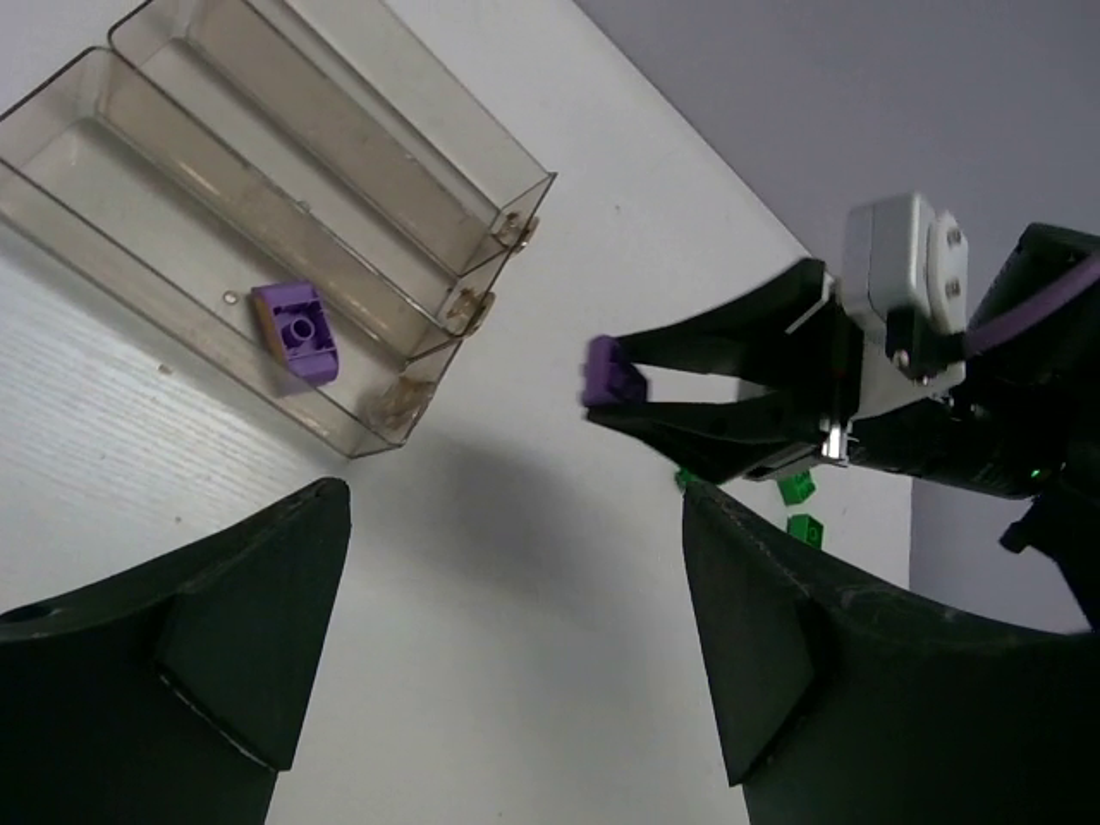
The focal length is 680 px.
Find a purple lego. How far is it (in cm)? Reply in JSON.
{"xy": [287, 308], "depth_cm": 38.5}
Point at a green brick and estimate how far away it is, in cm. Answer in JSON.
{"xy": [803, 488], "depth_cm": 69.6}
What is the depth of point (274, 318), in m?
0.377
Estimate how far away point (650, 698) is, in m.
0.536
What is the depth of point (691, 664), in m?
0.572
